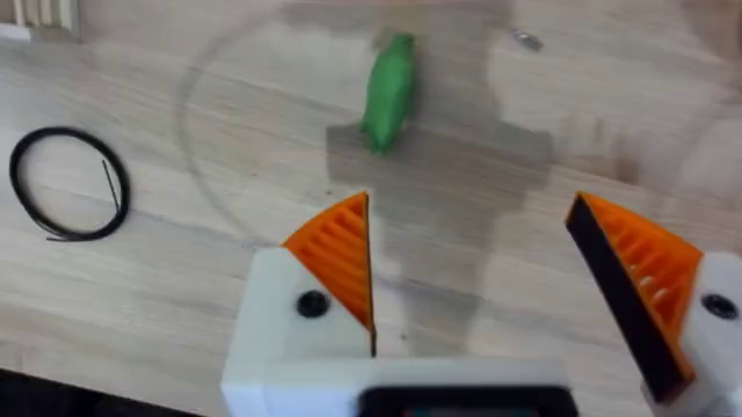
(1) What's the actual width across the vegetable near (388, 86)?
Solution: About 3.9 centimetres.
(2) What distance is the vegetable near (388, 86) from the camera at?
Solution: About 32.3 centimetres.
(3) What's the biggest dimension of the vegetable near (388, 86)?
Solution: About 9.7 centimetres.
